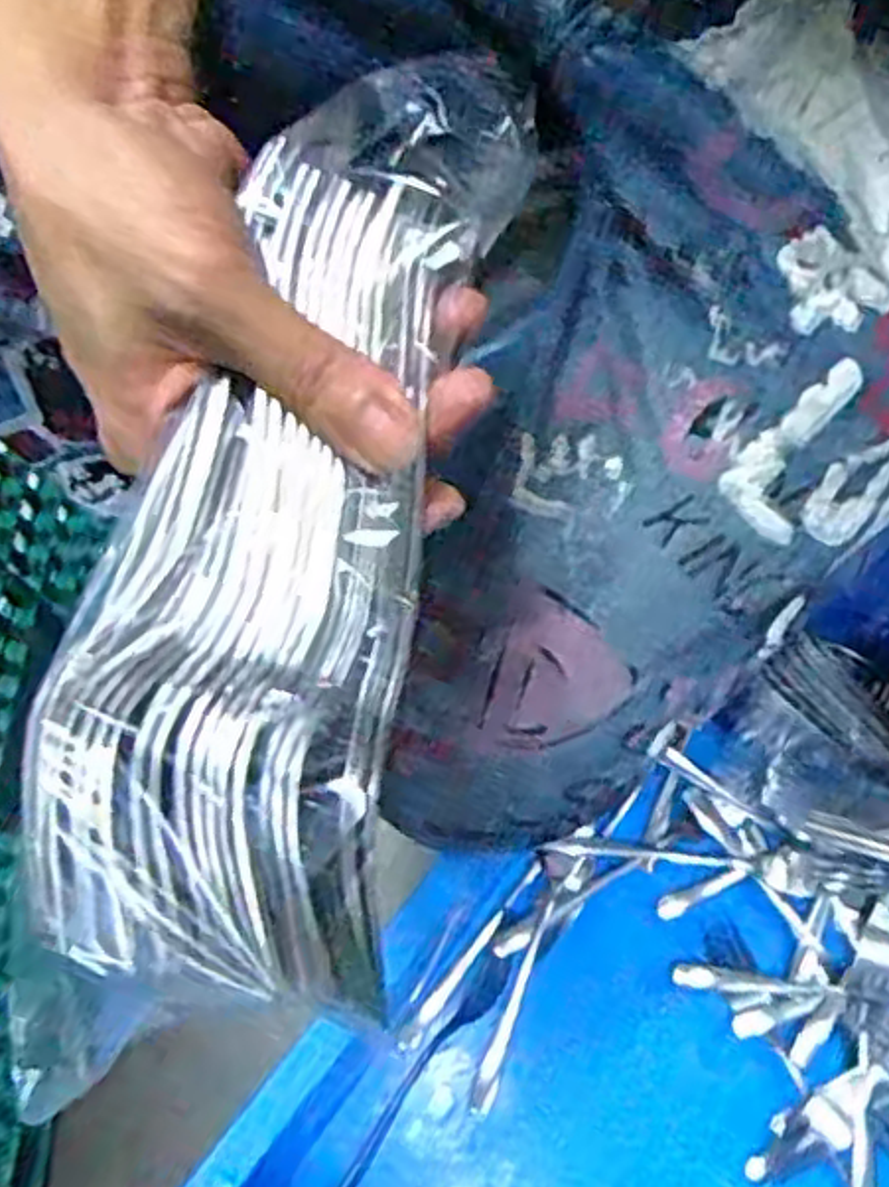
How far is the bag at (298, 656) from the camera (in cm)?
26.7
